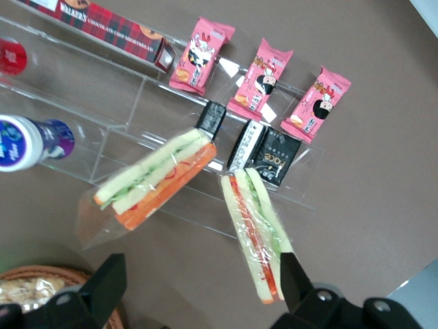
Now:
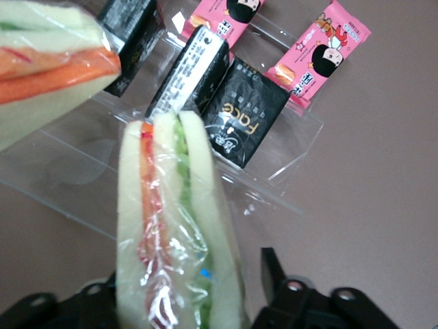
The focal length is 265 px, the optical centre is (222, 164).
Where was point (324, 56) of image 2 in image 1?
[321, 106]
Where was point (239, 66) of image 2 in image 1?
[271, 132]
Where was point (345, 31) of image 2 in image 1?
[332, 89]
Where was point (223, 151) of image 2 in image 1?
[267, 179]
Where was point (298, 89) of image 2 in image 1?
[306, 129]
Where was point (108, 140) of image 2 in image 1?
hidden
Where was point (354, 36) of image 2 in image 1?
[339, 91]
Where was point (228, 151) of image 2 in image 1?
[270, 179]
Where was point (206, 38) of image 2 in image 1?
[254, 126]
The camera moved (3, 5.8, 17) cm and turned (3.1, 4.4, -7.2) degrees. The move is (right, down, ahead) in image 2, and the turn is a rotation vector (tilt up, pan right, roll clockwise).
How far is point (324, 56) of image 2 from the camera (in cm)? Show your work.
Same point in image 1: (321, 106)
Lens distortion: small
Without the rotation = (321, 106) rotated by (-3.1, -4.4, 7.2) degrees = (303, 133)
Shift in y = 133 − 56 = 77 px
Pixels from centre = 133 − 164 = -31 px
Depth = (focal length × move down − pixels from centre × move ahead) ÷ shift = (265 × 5.8 − (-31) × 17) ÷ 77 = (1537 − (-527)) ÷ 77 = 2064 ÷ 77 = 26.8 cm
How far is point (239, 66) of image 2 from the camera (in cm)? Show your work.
Same point in image 1: (271, 132)
Lens distortion: small
Without the rotation = (271, 132) rotated by (-3.1, -4.4, 7.2) degrees = (253, 152)
Shift in y = 152 − 66 = 86 px
Pixels from centre = 152 − 164 = -12 px
Depth = (focal length × move down − pixels from centre × move ahead) ÷ shift = (265 × 5.8 − (-12) × 17) ÷ 86 = (1537 − (-204)) ÷ 86 = 1741 ÷ 86 = 20.2 cm
